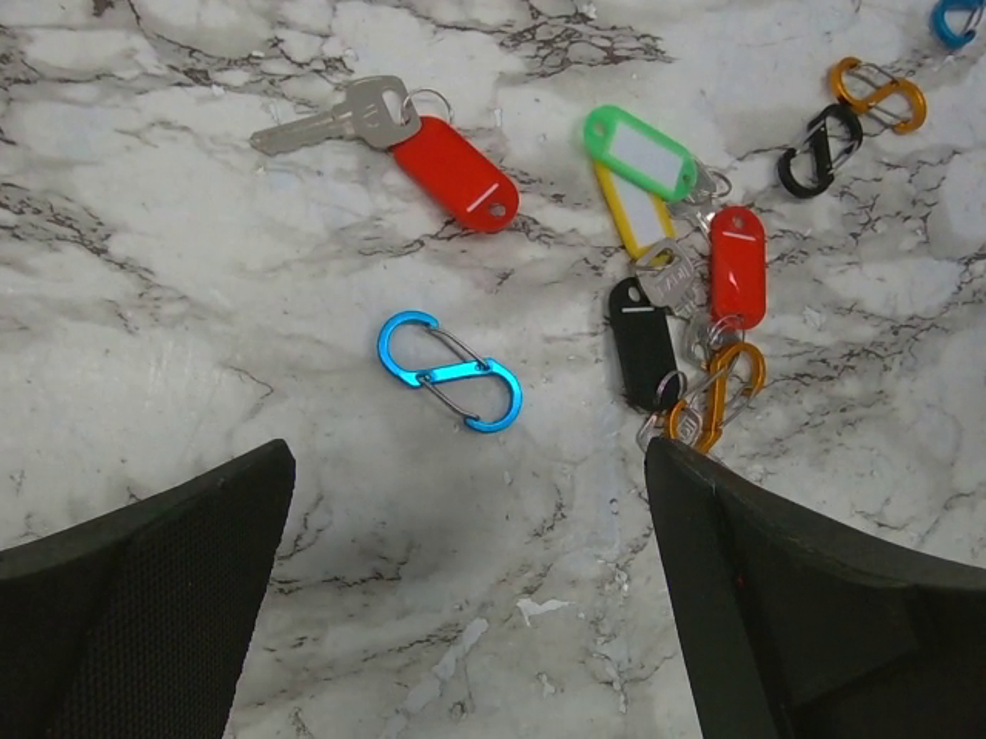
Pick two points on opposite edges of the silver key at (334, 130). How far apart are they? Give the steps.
Physical size ≈ 4.3 cm
Opposite edges: (288, 151), (407, 98)
Apparent size = sqrt((407 - 288)^2 + (151 - 98)^2) = 130 px
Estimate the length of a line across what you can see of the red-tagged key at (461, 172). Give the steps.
Physical size ≈ 2.3 cm
Opposite edges: (436, 201), (481, 152)
Apparent size = sqrt((481 - 436)^2 + (201 - 152)^2) = 67 px
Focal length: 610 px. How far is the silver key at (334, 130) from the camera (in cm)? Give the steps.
Depth = focal length * physical size / apparent size = 610 * 4.3 / 130 = 20.2 cm
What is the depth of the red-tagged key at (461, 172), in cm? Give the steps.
Depth = focal length * physical size / apparent size = 610 * 2.3 / 67 = 20.9 cm
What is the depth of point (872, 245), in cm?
25.4
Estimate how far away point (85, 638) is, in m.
0.072
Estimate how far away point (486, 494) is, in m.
0.198
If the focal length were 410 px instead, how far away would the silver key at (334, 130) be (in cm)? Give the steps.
Depth = focal length * physical size / apparent size = 410 * 4.3 / 130 = 13.6 cm
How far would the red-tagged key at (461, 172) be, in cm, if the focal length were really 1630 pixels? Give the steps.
Depth = focal length * physical size / apparent size = 1630 * 2.3 / 67 = 56.0 cm
